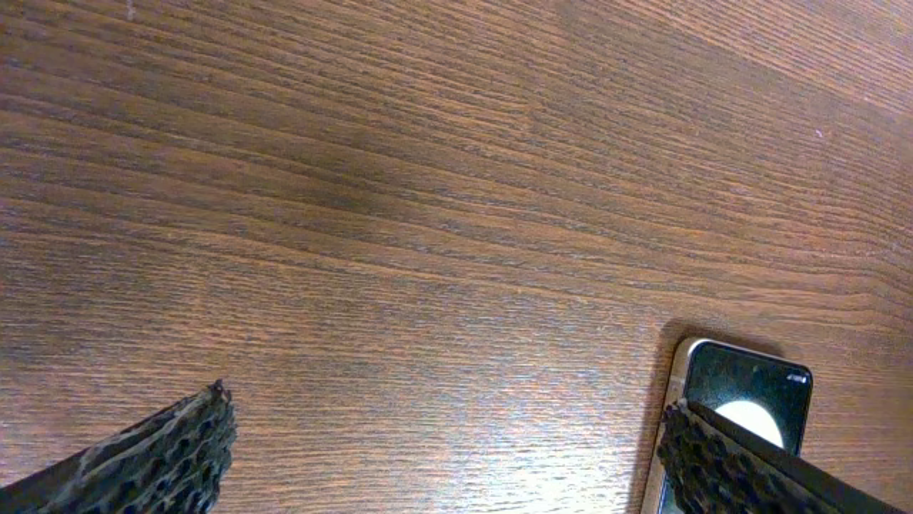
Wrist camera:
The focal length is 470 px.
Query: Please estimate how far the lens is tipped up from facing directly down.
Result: around 21 degrees
